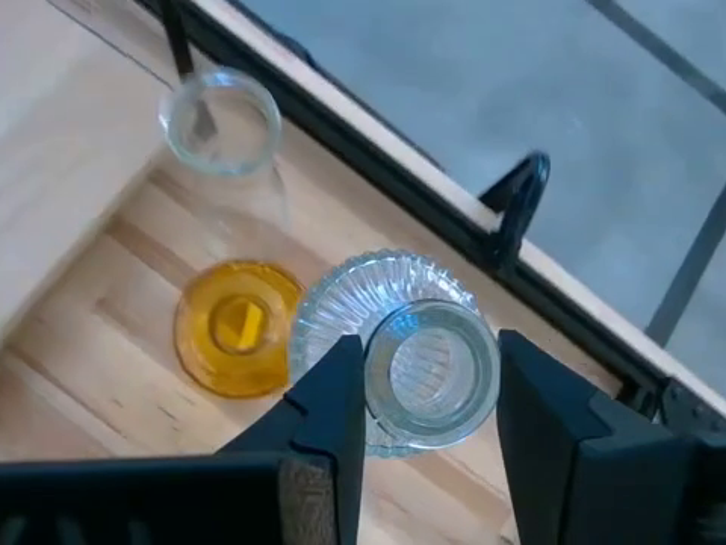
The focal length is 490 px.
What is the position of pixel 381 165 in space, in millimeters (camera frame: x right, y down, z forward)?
(14, -76, 349)

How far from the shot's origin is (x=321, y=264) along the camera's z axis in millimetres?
347

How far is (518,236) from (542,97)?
125.9 cm

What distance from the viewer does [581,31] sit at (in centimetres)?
148.1

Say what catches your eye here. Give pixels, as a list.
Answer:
- ribbed clear vase [406,356]

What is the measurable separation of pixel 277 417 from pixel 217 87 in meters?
0.179

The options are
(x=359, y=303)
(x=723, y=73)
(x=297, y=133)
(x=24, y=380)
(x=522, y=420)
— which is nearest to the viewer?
(x=522, y=420)

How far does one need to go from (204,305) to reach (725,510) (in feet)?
0.765

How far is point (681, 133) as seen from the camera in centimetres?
148.2

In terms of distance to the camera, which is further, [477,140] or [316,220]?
[477,140]

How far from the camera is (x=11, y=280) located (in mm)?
269

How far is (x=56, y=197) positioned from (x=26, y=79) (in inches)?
2.95

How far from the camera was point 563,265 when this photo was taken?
4.362 ft

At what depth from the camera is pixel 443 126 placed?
1.342 meters

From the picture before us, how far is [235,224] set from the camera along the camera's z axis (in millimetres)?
341

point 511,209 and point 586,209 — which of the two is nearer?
point 511,209

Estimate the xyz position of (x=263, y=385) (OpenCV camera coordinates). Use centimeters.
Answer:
(-4.9, 5.6, 24.6)

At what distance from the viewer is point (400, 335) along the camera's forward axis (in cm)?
10.6
